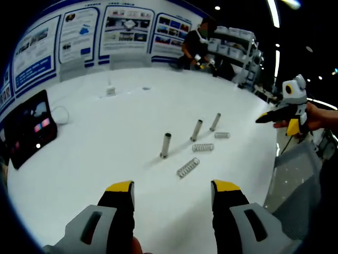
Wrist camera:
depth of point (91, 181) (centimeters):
14
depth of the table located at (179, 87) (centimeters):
59
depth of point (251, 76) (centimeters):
290
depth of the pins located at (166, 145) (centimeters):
20
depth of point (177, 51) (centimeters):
217
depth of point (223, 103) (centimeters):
54
